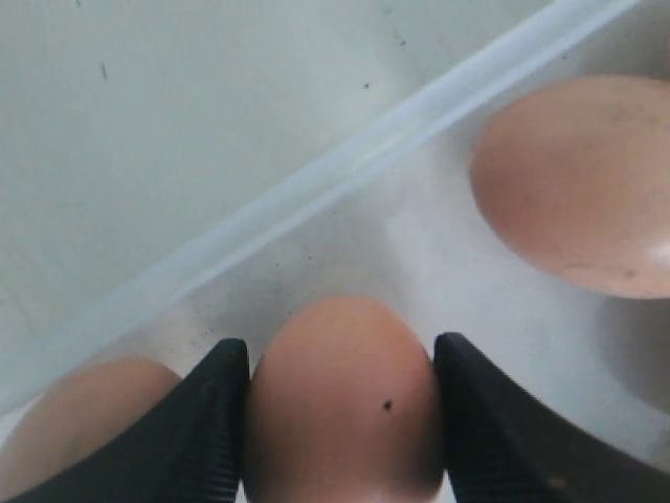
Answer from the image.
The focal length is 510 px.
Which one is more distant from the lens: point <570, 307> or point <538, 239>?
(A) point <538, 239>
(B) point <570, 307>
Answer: (B)
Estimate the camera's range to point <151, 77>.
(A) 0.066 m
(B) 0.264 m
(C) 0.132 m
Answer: (C)
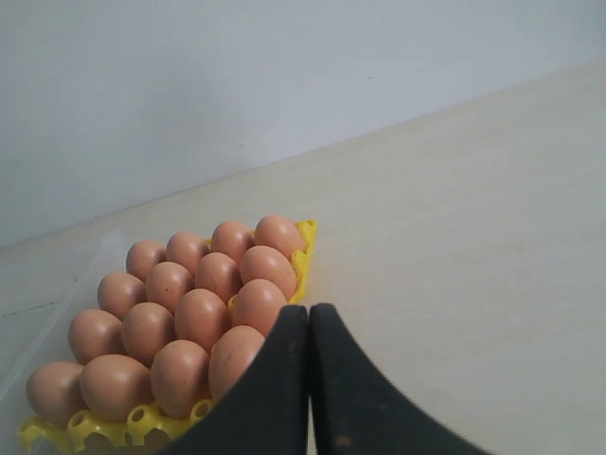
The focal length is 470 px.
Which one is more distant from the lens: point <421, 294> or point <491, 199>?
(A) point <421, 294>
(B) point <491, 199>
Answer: (B)
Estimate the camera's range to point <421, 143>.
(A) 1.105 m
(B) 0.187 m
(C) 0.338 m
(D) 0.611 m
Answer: (D)
